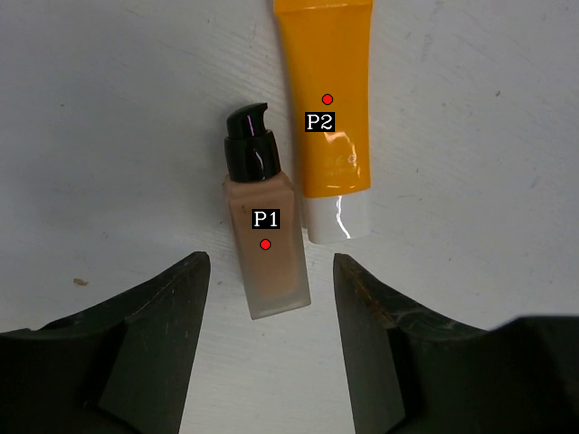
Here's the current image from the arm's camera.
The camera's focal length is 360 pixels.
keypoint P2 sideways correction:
2.6 cm right
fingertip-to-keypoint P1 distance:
1.5 cm
